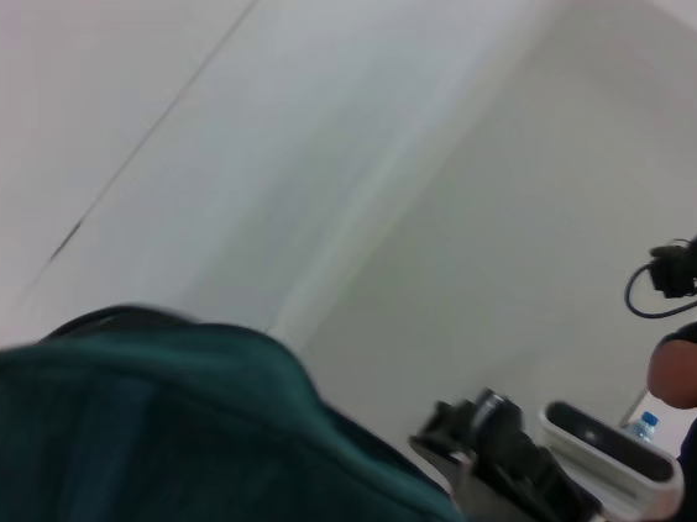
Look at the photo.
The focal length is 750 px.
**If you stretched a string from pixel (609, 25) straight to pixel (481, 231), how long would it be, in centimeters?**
Somewhere around 58.7 centimeters.

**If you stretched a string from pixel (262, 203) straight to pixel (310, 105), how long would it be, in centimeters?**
Somewhere around 15.8 centimeters.

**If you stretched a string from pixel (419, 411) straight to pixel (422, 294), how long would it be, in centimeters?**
Somewhere around 27.6 centimeters.

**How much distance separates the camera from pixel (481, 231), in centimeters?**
The camera is 181.8 centimeters from pixel (481, 231).

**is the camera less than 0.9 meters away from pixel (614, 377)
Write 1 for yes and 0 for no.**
0

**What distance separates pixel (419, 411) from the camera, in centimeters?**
It's 176.1 centimeters away.

